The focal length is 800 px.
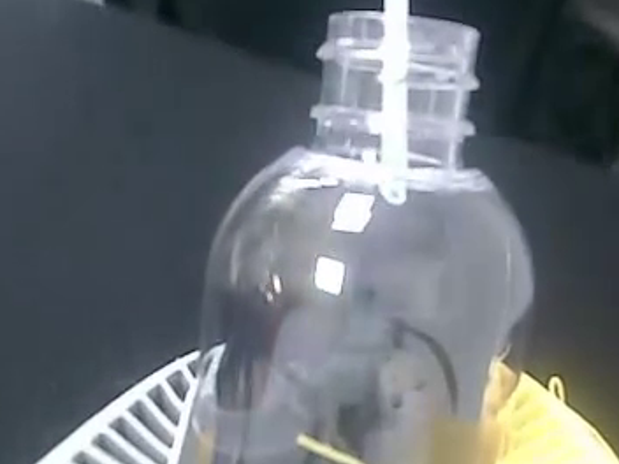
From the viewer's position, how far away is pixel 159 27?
1.797 ft

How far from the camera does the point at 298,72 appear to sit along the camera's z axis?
53.3cm

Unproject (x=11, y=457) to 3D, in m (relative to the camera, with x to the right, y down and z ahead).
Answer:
(-0.142, 0.108, 0.385)

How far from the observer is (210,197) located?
47.4 centimetres

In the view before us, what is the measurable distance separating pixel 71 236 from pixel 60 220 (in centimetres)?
1.3

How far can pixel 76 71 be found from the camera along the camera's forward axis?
0.521m

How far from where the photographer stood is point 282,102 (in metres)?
0.518

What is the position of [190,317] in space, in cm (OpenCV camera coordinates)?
(-6.4, 4.6, 43.2)

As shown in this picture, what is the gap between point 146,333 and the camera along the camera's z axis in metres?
0.425

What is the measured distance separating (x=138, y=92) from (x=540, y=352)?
294 mm

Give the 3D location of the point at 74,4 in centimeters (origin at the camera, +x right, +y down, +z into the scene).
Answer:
(-16.0, -15.5, 55.3)

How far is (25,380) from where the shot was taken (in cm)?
40.7

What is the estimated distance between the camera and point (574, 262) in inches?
18.28

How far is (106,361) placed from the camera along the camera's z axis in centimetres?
41.5
